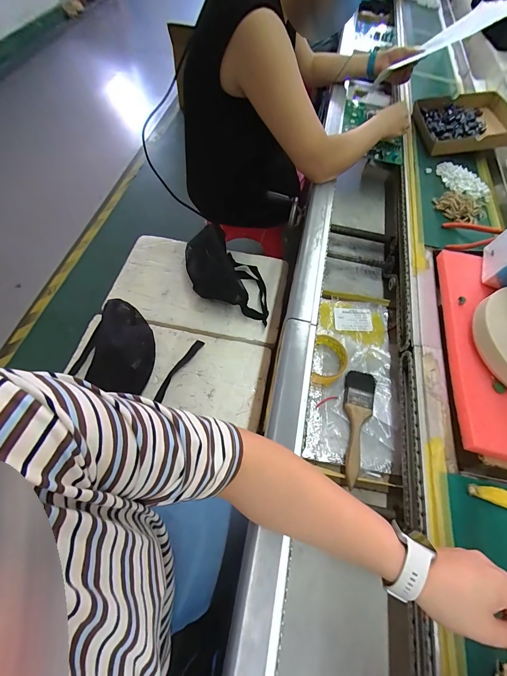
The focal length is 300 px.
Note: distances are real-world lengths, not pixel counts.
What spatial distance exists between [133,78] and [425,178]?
218.3cm

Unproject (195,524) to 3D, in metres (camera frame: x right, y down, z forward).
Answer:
(-0.097, 0.310, 0.499)

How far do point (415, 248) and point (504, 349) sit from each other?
0.265m

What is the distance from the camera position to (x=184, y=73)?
0.728 metres

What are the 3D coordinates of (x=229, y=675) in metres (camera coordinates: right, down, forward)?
(-0.023, 0.328, 0.291)

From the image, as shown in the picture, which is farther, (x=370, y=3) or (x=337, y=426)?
(x=370, y=3)

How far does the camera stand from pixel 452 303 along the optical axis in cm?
50.1

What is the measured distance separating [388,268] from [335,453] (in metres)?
0.424

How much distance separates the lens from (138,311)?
2.404 ft

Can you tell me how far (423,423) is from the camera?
42.8 centimetres

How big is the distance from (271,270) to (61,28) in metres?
1.845

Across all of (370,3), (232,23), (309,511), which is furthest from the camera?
(370,3)

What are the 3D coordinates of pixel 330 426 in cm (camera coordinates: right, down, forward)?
(13.0, 14.8, 50.5)

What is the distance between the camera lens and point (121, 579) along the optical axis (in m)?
0.236

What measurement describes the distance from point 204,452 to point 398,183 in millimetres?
791

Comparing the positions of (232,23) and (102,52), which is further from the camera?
(102,52)

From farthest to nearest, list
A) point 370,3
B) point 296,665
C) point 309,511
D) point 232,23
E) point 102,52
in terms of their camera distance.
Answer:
point 102,52
point 370,3
point 232,23
point 296,665
point 309,511

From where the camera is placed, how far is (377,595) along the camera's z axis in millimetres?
421

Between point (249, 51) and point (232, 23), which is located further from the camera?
point (249, 51)

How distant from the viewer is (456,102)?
815mm

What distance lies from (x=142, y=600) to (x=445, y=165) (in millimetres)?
957

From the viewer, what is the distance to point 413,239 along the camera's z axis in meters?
0.599

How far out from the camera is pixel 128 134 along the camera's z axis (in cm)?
189.5
